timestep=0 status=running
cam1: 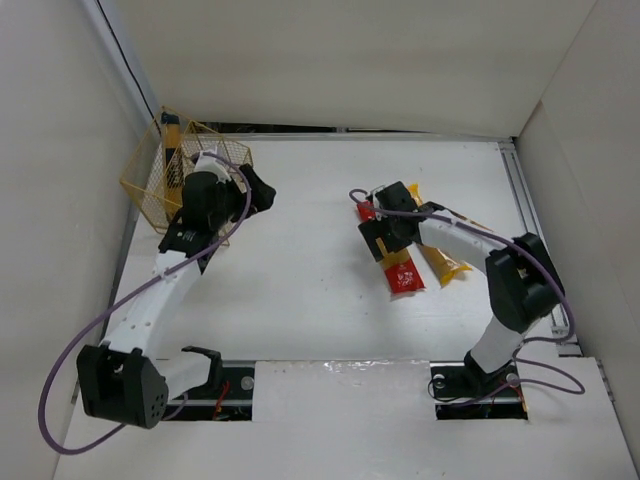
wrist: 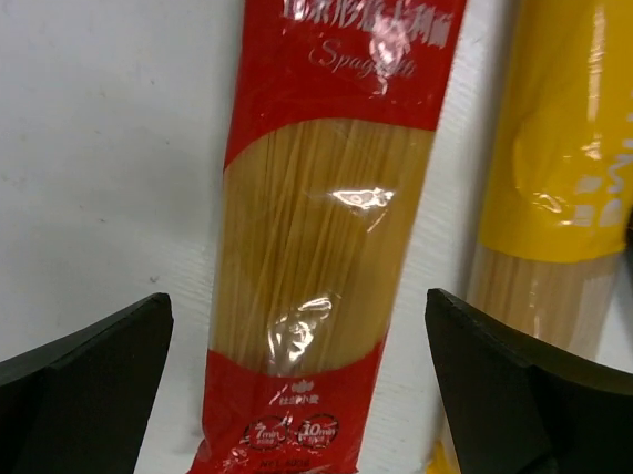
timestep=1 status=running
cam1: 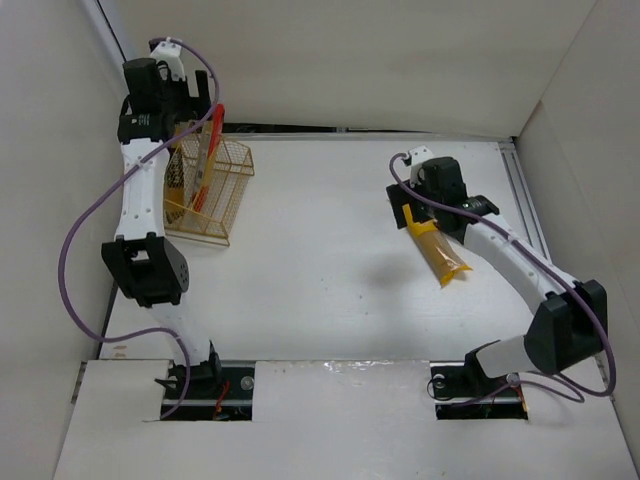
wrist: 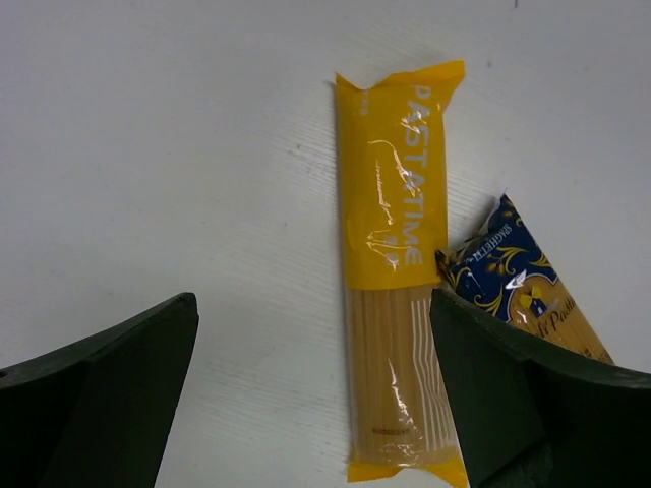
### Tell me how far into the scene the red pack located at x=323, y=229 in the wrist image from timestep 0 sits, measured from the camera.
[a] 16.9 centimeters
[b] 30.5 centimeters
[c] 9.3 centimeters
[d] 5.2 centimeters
a

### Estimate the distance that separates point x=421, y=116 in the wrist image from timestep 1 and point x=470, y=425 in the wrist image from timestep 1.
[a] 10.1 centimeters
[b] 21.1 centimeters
b

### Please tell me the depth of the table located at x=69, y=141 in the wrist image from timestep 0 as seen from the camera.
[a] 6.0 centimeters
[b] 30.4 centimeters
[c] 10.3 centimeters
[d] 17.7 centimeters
d

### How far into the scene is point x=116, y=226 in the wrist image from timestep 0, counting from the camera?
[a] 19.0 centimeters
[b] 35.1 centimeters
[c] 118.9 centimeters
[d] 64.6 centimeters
a

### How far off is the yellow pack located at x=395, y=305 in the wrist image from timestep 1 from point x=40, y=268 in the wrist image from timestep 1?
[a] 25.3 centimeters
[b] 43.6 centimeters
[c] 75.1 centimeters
a

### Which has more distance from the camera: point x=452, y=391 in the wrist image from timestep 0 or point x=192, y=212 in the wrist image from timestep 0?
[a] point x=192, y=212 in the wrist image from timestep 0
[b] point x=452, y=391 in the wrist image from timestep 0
a

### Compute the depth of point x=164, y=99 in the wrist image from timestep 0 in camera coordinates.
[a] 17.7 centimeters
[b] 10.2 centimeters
a

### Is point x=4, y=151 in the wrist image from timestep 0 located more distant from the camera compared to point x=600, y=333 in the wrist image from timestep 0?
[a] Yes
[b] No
b

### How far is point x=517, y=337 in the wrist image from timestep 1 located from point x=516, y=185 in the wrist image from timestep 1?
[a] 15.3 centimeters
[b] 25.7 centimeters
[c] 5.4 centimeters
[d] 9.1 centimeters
b

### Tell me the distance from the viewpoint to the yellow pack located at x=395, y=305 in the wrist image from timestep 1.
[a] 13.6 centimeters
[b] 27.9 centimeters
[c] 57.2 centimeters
b

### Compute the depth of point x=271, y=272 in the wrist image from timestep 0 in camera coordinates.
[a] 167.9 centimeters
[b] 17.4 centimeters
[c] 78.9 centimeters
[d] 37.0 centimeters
b

